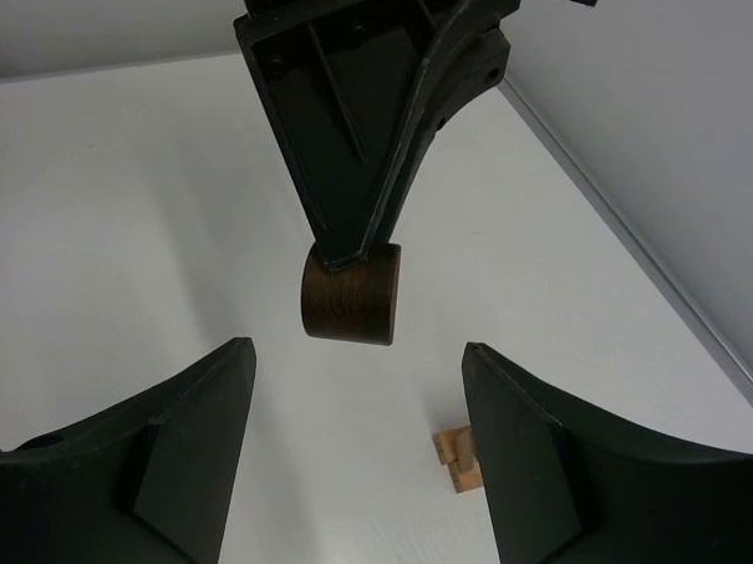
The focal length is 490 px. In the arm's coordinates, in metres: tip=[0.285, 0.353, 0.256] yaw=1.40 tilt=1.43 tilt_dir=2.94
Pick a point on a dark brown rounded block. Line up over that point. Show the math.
Dark brown rounded block: at (347, 305)
Spot straight below the gripper: (287, 502)
Gap right in the image ≈ -0.003 m
Gap up in the image ≈ 0.017 m
Image right, in the arm's axes = (cos(yaw), sin(yaw)) = (cos(1.40), sin(1.40)) = (0.170, 0.985)
Image up, in the arm's axes = (-sin(yaw), cos(yaw)) = (-0.985, 0.170)
Move = gap right × image right + gap up × image up = -0.003 × (0.170, 0.985) + 0.017 × (-0.985, 0.170) = (-0.017, 0.000) m
New position = tip + move = (0.285, 0.353) + (-0.017, 0.000) = (0.268, 0.353) m
Distance to move = √((-0.017)² + 0.000²) = 0.017 m
Lined up already (within 0.02 m)? 0.017 < 0.02, so yes
